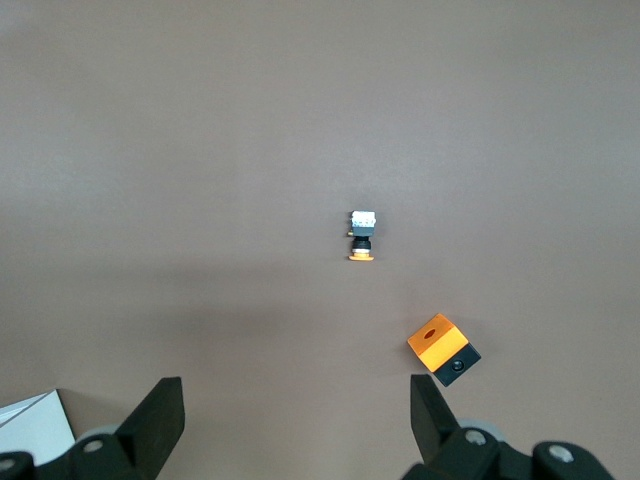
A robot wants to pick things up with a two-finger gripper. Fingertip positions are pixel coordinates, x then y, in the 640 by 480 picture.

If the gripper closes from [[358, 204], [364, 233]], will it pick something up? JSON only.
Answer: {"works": false, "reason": "finger_hits_object"}

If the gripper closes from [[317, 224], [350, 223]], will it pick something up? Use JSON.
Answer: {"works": false, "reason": "finger_hits_object"}

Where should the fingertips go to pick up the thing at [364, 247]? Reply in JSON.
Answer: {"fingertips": [[344, 235], [377, 235]]}

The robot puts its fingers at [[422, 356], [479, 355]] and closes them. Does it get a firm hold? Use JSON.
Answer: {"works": false, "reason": "finger_hits_object"}

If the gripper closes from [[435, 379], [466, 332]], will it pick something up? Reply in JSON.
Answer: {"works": true}

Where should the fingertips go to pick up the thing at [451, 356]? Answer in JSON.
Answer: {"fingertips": [[423, 367], [467, 331]]}

